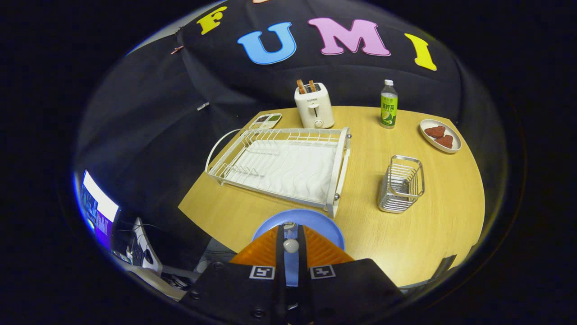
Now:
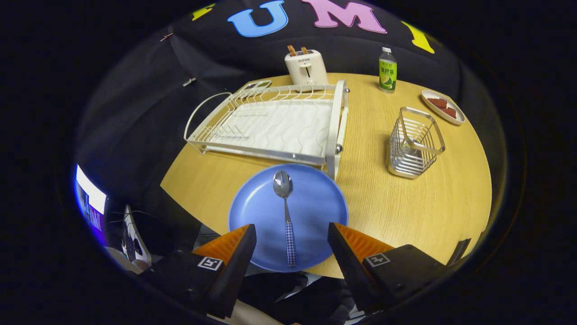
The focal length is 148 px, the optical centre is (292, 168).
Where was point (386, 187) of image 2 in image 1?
[376, 220]
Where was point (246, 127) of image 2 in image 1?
[260, 165]
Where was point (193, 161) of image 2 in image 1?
[212, 190]
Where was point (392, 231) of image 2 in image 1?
[377, 253]
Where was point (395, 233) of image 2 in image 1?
[380, 254]
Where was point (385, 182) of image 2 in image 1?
[375, 217]
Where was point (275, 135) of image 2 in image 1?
[286, 175]
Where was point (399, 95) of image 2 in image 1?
[398, 129]
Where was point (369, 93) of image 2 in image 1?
[370, 130]
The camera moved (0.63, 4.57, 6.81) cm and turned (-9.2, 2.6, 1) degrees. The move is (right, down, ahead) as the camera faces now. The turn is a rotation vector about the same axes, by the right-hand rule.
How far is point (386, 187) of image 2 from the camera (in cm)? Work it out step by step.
Same point in image 1: (376, 220)
Lens distortion: too large to triangulate
Estimated depth ≈ 20.7 cm
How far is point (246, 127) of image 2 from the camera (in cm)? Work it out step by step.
Same point in image 1: (260, 165)
Lens distortion: too large to triangulate
Estimated depth ≈ 38.6 cm
